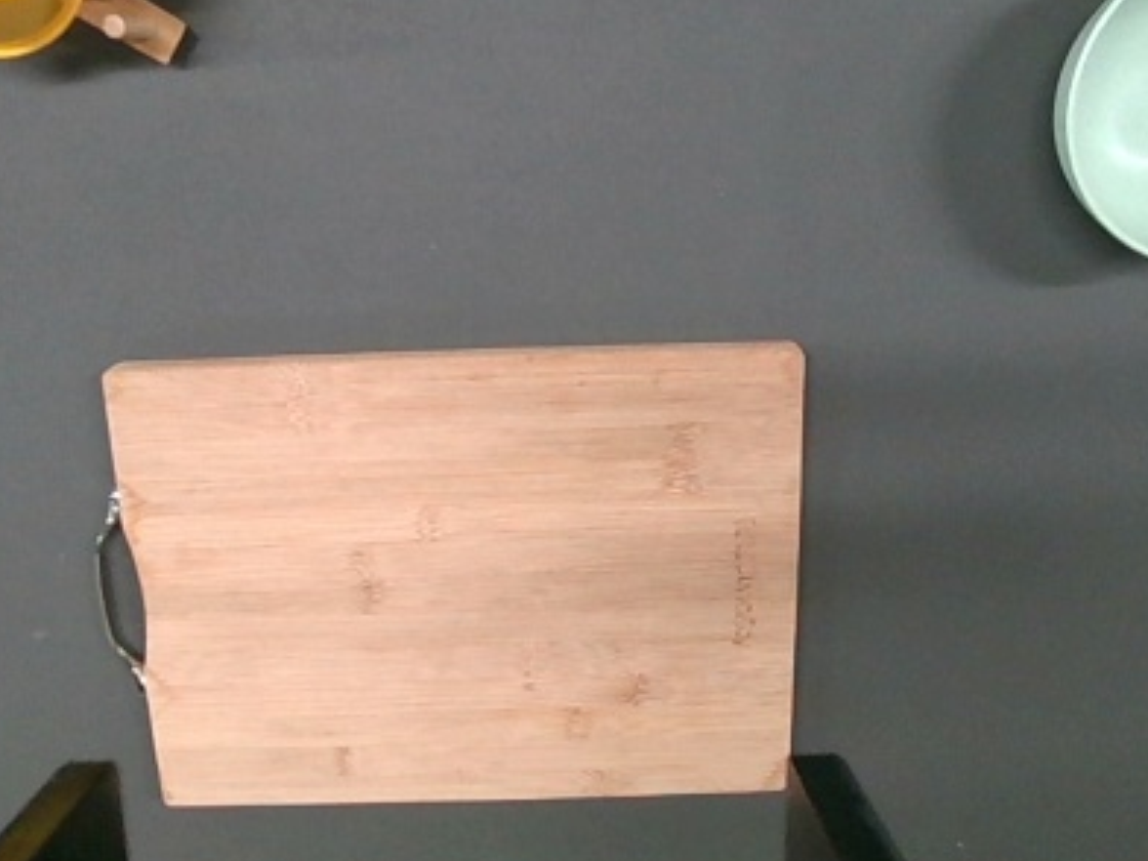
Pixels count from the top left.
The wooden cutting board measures 32.6 cm across.
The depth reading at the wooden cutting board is 56.2 cm.
